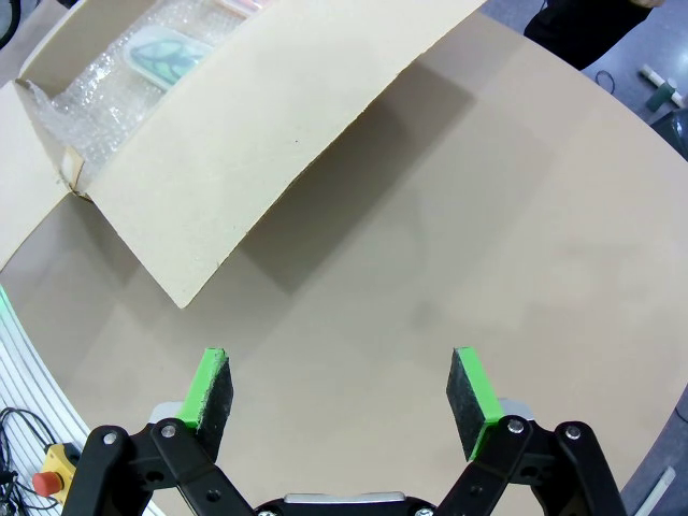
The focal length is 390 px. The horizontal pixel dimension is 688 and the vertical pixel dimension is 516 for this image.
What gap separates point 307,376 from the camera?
0.297m

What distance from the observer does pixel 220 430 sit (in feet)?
0.366

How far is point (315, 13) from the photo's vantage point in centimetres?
24.4

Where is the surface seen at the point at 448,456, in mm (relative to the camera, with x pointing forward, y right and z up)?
(272, 81, -149)

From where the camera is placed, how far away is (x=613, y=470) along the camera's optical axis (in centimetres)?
24.5

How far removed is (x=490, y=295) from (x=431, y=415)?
104mm

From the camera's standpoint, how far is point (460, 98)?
31.9cm

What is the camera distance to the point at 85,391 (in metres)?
0.324

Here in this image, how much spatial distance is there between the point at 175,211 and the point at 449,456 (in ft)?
0.876

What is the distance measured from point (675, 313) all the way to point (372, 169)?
0.310m

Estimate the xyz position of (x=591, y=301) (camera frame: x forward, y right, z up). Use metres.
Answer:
(0.275, 0.203, -0.030)

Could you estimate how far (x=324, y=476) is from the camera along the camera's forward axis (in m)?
0.282

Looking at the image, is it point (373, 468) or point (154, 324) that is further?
point (154, 324)

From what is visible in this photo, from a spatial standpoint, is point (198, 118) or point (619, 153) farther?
point (619, 153)

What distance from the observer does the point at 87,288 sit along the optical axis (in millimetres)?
341

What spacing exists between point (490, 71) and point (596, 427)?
33.2 cm

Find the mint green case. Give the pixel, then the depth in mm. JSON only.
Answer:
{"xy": [165, 51], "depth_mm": 367}

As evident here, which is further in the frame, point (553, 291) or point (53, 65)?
point (53, 65)
